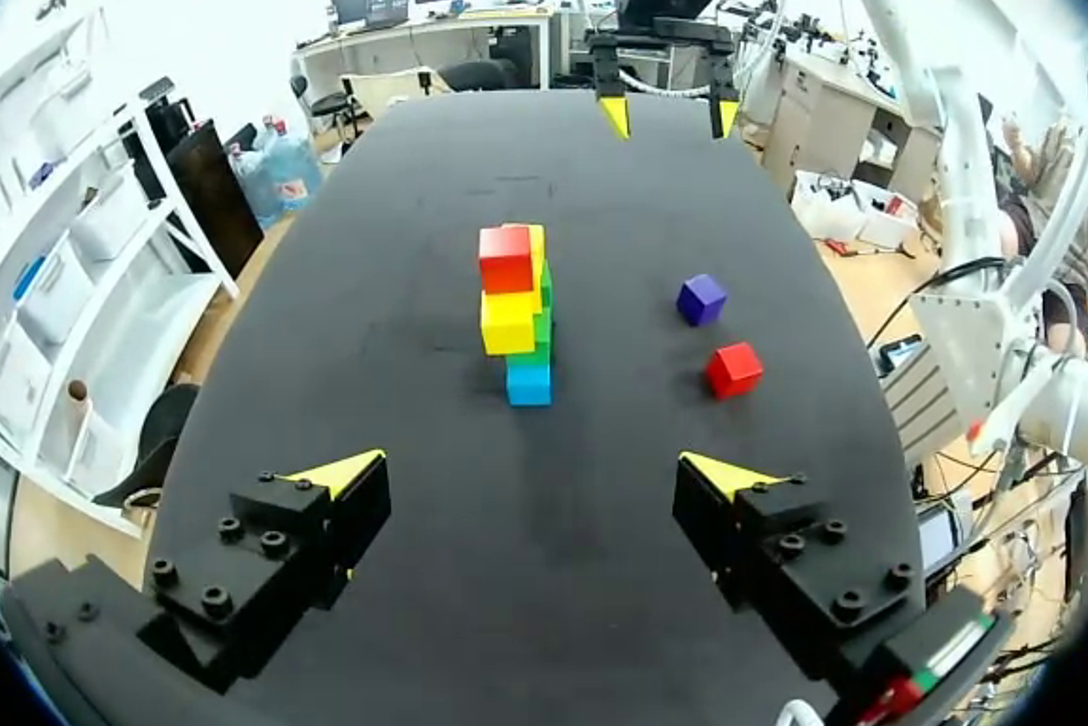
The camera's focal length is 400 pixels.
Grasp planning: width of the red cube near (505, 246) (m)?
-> 0.029 m
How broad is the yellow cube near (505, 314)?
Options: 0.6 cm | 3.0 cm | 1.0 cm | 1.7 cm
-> 3.0 cm
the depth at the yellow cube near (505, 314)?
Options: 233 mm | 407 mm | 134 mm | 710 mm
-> 233 mm
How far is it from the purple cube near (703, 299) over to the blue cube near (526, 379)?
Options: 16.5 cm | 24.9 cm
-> 16.5 cm
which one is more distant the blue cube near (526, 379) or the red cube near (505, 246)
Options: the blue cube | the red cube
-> the blue cube
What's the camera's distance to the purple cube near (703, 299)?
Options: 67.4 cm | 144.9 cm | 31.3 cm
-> 31.3 cm
